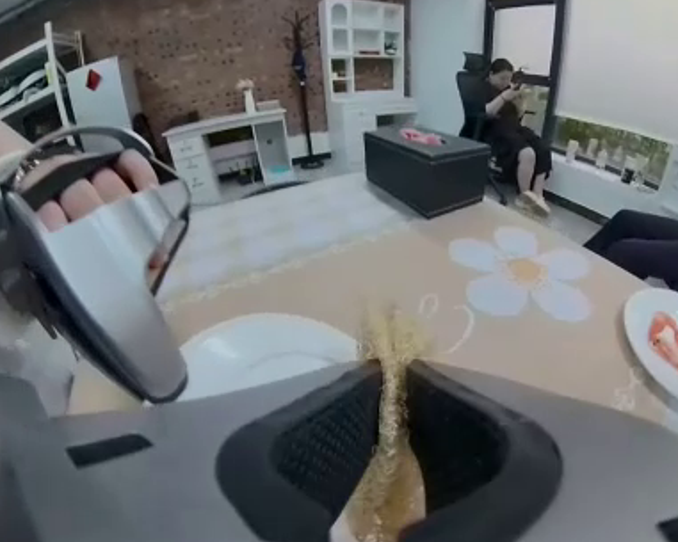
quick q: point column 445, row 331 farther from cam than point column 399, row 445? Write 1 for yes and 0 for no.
1

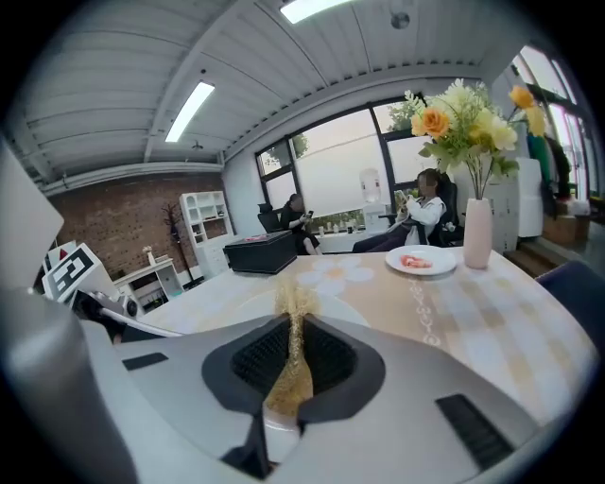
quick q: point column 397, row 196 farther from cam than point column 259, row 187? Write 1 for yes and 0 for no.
0

